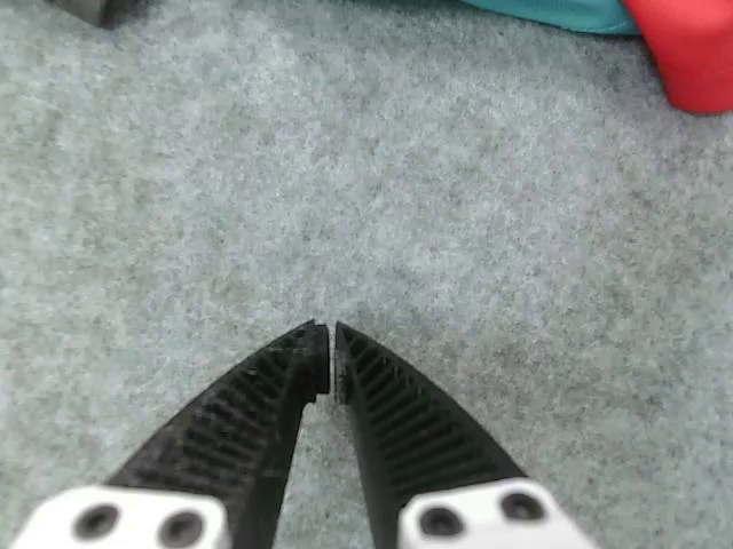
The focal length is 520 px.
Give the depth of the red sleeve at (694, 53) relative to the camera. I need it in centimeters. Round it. 13
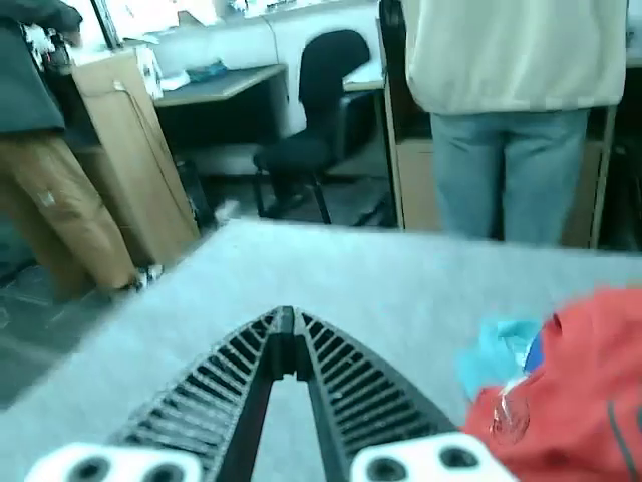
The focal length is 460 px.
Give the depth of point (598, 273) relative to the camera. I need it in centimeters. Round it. 49
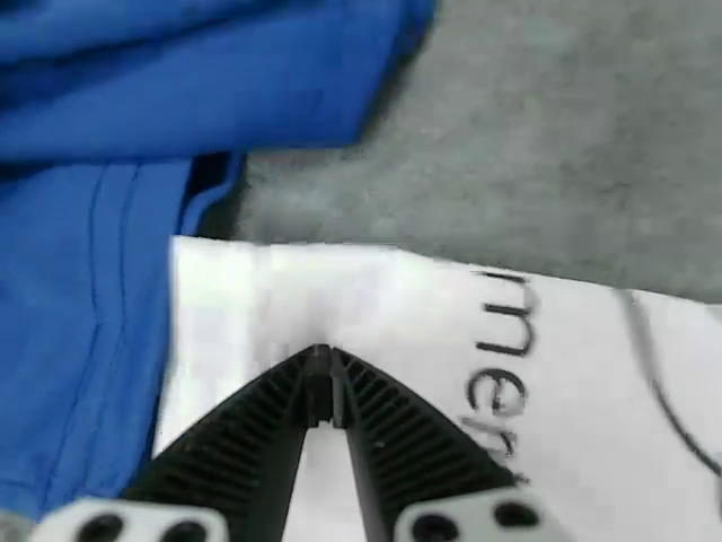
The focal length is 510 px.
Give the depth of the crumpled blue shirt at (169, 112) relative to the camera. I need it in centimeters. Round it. 10
